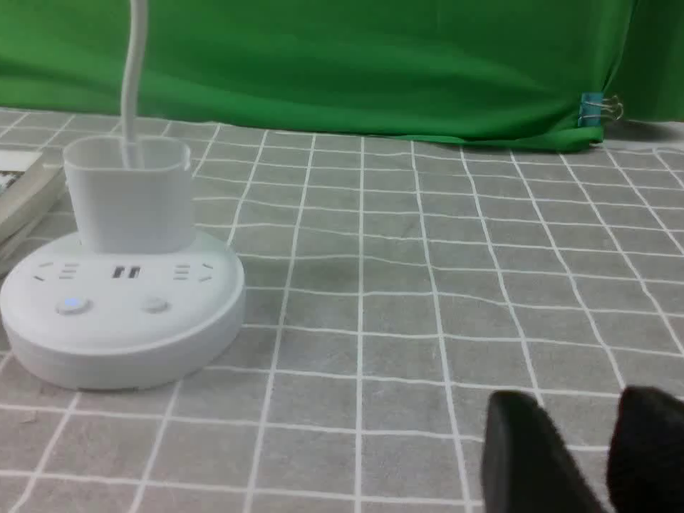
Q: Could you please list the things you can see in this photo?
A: White device with round base, grey checked cloth, green fabric, binder clip, black gripper fingers, partly visible pale object
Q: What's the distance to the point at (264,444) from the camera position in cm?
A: 31.7 cm
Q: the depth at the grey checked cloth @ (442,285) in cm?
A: 44.1 cm
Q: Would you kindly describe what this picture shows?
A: A white device with a round base and a cup-like holder stands on a grey cloth with a white grid, with green fabric behind it and dark gripper fingers at the lower right.
